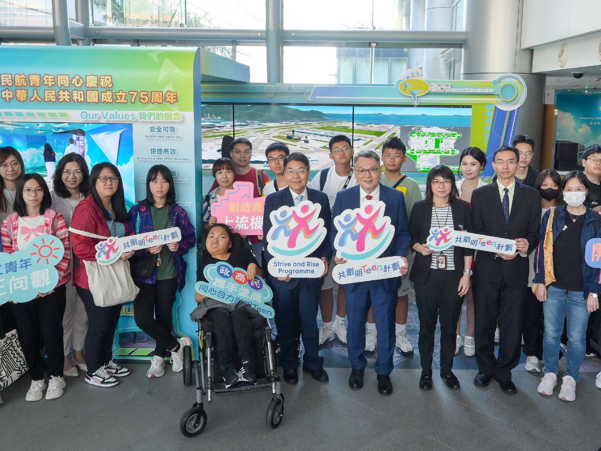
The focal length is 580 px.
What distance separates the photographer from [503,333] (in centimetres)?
406

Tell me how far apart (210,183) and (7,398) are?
363 centimetres

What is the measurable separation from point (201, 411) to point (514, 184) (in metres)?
2.57

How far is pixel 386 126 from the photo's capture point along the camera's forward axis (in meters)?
6.66

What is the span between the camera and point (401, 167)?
6.56m

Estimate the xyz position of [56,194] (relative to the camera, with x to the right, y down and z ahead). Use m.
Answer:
(-1.74, -0.22, 4.20)

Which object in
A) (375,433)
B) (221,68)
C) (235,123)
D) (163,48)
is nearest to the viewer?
(375,433)

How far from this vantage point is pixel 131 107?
14.1 feet

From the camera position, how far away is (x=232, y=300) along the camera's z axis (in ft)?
12.9

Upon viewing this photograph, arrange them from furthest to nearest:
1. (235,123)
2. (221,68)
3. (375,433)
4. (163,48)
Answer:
(235,123), (221,68), (163,48), (375,433)

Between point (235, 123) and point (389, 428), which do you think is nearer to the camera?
point (389, 428)

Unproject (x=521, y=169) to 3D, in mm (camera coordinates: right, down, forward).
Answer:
(1914, -486, 4896)

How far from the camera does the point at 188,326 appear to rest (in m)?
4.66

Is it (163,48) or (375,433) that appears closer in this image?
(375,433)

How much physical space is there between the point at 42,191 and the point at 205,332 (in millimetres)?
1426

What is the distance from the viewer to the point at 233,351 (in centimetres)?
391

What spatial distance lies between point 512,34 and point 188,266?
6.77 meters

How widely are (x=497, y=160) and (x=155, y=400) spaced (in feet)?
9.61

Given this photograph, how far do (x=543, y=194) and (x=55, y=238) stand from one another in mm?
3389

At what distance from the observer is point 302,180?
4058 mm

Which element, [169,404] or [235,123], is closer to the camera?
[169,404]

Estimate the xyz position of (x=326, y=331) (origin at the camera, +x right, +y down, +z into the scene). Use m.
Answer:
(0.24, 0.95, 5.15)

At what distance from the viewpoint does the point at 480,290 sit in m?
4.01
